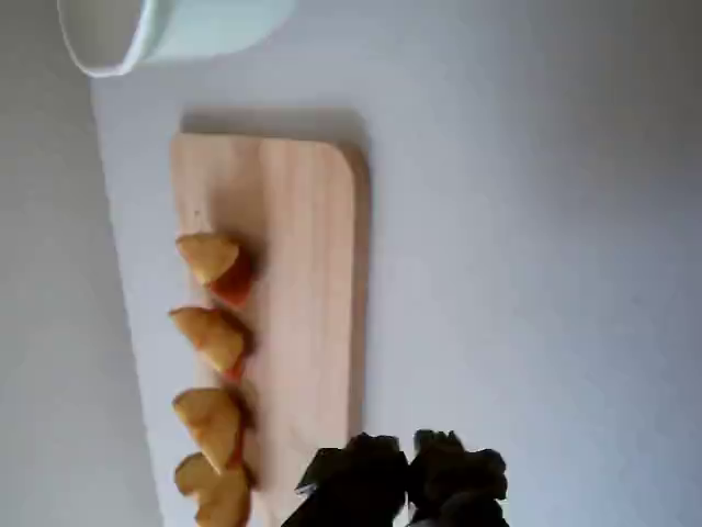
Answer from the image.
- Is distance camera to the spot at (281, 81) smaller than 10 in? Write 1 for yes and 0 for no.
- 1
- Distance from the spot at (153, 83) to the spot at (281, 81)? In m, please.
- 0.120 m
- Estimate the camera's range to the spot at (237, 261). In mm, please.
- 183 mm
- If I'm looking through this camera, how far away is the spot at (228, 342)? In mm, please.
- 192 mm
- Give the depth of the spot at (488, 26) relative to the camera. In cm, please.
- 9.4 cm
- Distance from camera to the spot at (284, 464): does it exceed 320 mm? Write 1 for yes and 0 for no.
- 0
